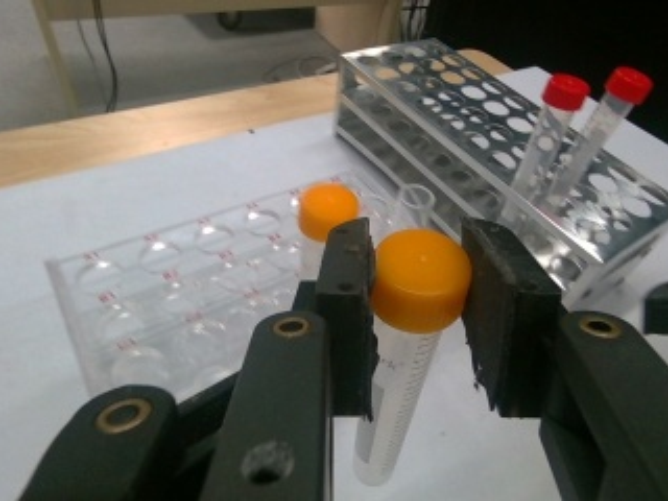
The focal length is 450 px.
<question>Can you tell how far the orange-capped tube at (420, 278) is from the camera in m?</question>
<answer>0.094m.</answer>
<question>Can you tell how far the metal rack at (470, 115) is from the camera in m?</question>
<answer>0.310m.</answer>
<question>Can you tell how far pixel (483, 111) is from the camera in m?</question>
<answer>0.310m.</answer>
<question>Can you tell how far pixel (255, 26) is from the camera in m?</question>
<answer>2.208m.</answer>
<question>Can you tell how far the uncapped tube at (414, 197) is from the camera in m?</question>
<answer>0.190m.</answer>
